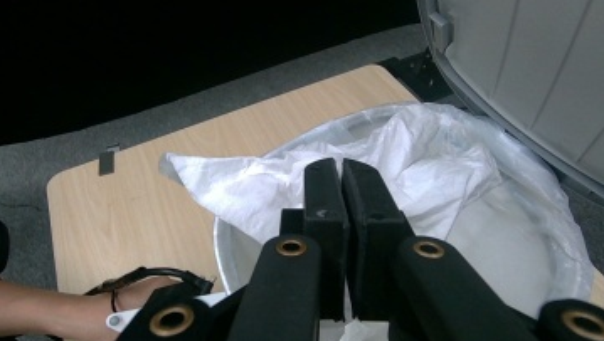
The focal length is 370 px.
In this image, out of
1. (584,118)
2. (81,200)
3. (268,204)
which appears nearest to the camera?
(268,204)

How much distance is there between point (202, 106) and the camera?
1497mm

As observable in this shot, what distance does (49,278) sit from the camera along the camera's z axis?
1138 mm

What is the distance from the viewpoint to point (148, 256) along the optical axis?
0.470 m

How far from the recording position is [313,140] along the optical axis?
266mm

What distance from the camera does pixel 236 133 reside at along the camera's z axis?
597 mm

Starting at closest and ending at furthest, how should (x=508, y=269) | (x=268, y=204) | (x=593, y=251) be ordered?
(x=268, y=204) < (x=508, y=269) < (x=593, y=251)

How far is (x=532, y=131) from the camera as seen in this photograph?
23.5cm

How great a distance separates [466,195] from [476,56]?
152 millimetres

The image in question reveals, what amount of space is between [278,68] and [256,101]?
0.238 m

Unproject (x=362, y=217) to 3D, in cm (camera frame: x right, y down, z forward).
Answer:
(1.3, 1.0, 7.7)

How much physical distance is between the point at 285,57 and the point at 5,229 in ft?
3.896

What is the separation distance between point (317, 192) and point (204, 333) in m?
0.043

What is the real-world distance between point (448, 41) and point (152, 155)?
0.470 meters

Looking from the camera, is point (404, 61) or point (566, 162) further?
point (404, 61)

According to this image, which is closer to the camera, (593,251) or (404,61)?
(593,251)

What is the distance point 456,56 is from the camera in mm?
254

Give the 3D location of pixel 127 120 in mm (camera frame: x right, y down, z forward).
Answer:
(-711, -206, 1473)

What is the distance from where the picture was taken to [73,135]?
147.5 cm

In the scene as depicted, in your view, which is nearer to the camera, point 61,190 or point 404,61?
point 61,190

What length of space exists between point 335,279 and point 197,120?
4.789 feet

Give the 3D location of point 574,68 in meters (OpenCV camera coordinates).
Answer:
(0.134, -0.051, 0.178)

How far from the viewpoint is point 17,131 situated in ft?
3.774
